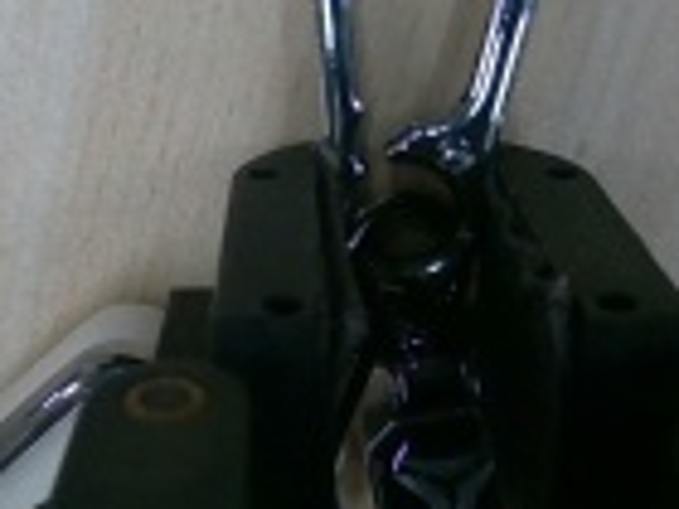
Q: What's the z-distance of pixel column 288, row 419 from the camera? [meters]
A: 0.073m
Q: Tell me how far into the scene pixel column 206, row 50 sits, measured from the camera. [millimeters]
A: 102mm
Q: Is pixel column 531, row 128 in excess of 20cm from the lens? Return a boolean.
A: false
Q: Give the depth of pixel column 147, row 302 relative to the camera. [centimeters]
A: 11.2cm
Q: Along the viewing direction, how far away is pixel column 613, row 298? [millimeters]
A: 72mm
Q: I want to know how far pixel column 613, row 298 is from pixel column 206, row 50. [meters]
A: 0.049m
